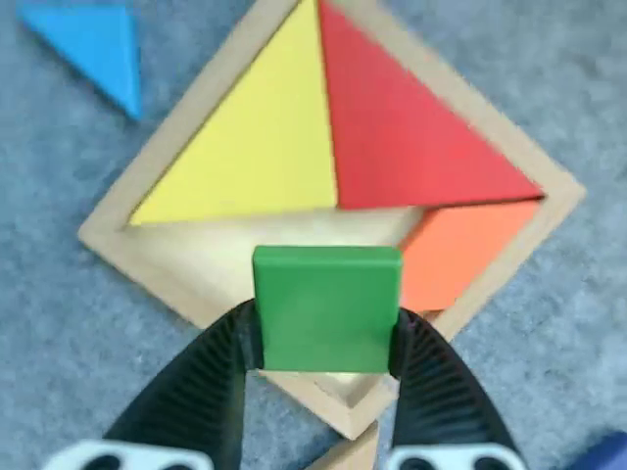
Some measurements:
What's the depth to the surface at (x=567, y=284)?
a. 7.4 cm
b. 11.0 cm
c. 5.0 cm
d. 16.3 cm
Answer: d. 16.3 cm
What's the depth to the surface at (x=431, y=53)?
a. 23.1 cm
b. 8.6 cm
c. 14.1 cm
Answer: c. 14.1 cm
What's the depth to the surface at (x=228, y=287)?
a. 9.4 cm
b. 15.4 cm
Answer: b. 15.4 cm
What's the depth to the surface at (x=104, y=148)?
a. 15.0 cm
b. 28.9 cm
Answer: a. 15.0 cm
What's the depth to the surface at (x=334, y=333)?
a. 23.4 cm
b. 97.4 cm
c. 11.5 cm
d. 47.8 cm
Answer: c. 11.5 cm
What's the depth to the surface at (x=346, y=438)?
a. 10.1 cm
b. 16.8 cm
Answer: b. 16.8 cm
